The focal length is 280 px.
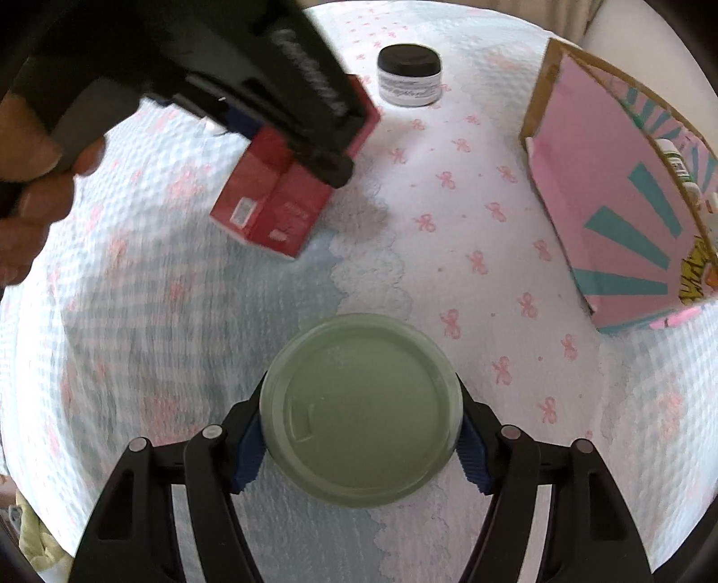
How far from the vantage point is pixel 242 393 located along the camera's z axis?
0.444ft

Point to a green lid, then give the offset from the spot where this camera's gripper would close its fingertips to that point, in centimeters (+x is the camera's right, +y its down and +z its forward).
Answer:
(361, 408), offset (-0.1, -0.4, -4.6)

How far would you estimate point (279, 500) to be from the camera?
11.8 centimetres

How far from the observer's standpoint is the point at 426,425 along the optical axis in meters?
0.081

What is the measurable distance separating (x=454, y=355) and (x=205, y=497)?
0.122 meters

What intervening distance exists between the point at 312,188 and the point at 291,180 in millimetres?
17

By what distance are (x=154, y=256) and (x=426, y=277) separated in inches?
7.68

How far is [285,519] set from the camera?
0.114m

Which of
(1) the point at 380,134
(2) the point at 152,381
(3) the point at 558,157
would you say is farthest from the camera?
(1) the point at 380,134

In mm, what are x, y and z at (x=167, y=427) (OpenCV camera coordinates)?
(-123, 78, 131)

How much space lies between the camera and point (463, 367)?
0.130 m

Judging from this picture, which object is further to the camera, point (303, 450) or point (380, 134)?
point (380, 134)

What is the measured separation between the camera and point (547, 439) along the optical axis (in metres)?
0.112

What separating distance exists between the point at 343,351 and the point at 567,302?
0.139 m

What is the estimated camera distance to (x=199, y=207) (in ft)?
0.561

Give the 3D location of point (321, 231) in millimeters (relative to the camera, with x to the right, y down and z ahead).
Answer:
(-23, -44, 155)

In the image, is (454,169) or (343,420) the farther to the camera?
(454,169)

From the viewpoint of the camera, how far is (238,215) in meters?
0.115
